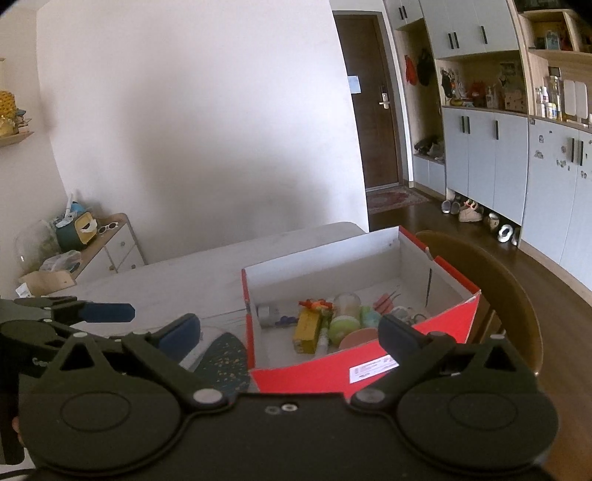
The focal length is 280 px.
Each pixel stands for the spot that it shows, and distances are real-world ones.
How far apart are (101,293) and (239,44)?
1.160 metres

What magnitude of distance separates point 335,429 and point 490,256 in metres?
0.523

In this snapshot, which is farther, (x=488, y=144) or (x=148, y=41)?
(x=488, y=144)

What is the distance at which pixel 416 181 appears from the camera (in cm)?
278.8

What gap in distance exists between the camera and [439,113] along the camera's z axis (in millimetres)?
2399

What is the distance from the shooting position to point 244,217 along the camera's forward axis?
1.374 m

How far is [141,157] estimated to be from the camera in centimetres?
113.4

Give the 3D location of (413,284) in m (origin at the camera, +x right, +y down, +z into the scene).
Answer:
(0.207, 0.052, 0.430)

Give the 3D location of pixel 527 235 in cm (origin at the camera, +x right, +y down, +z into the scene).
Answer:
(165.6, -12.5, 139.9)

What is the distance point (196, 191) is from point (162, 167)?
0.210 m

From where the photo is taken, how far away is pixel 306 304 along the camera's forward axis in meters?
0.412

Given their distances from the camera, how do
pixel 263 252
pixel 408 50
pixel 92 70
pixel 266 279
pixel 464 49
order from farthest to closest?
pixel 408 50, pixel 464 49, pixel 92 70, pixel 263 252, pixel 266 279

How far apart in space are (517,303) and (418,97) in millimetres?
2869

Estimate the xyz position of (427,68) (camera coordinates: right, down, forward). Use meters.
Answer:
(1.427, -1.919, 2.126)

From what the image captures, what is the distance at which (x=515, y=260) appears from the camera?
1450 mm

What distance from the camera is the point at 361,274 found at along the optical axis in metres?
0.463

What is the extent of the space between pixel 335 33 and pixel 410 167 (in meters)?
2.097

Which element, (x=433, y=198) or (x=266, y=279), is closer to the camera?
(x=266, y=279)

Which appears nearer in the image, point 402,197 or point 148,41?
point 148,41

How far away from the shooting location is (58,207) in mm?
1027

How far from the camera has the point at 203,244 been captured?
55.16 inches

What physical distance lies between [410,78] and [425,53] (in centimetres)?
37.0

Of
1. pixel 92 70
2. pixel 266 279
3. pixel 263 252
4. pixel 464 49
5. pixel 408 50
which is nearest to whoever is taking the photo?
pixel 266 279
